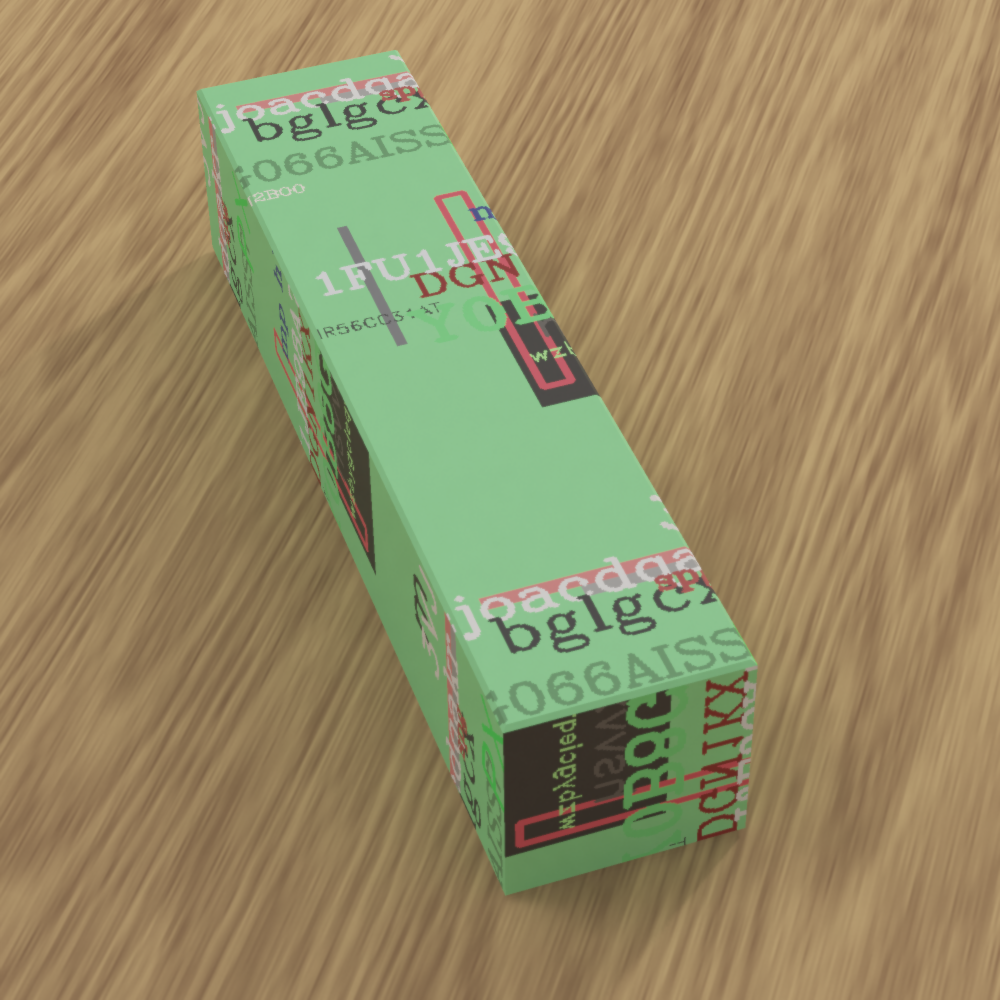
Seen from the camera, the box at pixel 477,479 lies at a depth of 44.4 cm.
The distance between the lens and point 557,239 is 55.6 cm.
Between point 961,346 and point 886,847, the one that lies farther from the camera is point 961,346.
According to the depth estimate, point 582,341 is 53.2 cm from the camera.
